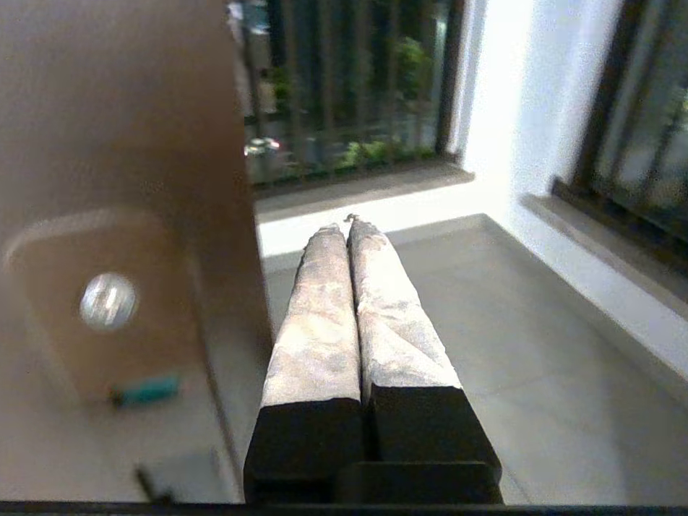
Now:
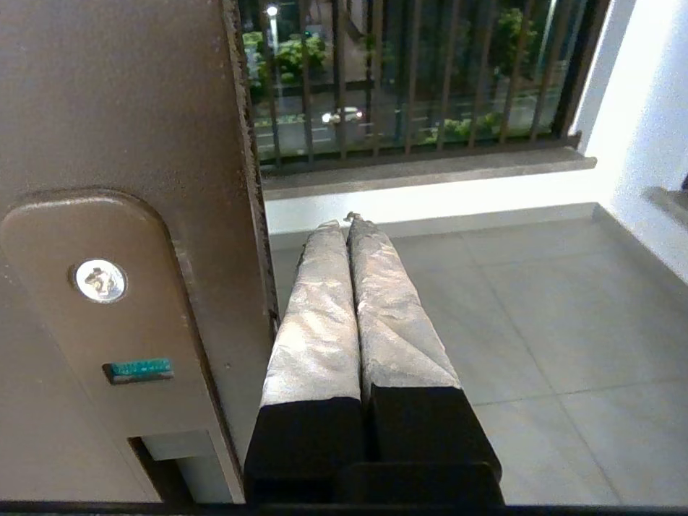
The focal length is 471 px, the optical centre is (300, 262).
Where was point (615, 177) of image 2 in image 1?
[494, 188]
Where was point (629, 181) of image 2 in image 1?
[506, 190]
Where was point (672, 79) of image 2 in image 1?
[526, 97]
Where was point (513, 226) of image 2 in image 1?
[410, 243]
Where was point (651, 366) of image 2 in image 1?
[543, 361]
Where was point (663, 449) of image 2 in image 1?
[560, 439]
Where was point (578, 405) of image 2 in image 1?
[482, 410]
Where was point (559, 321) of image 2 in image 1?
[459, 329]
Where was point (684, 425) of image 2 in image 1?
[576, 413]
